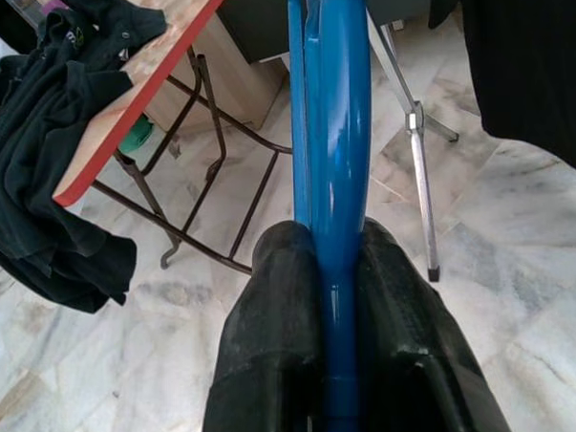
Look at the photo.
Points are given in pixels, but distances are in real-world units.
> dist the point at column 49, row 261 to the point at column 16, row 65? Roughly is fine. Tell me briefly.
Just about 36 cm.
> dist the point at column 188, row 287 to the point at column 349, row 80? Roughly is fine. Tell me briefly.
Just about 132 cm.
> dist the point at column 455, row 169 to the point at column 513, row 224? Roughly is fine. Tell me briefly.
Just about 23 cm.
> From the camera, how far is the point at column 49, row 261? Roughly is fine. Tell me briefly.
That's 54 cm.
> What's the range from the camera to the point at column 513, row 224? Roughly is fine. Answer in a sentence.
The camera is 90 cm from the point at column 513, row 224.
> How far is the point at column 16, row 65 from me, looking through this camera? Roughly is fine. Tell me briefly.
I'd say 65 cm.
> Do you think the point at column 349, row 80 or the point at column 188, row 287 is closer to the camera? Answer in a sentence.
It looks like the point at column 349, row 80 is nearer.
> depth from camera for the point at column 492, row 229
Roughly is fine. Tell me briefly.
Approximately 92 cm.
